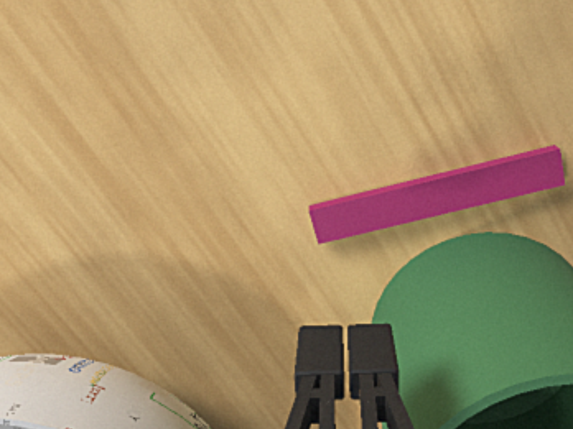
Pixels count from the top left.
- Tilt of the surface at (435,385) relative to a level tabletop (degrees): 90°
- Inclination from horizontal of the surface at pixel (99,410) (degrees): 84°
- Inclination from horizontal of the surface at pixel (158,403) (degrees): 70°
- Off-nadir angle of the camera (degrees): 22°
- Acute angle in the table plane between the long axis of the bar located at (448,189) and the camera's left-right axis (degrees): 16°
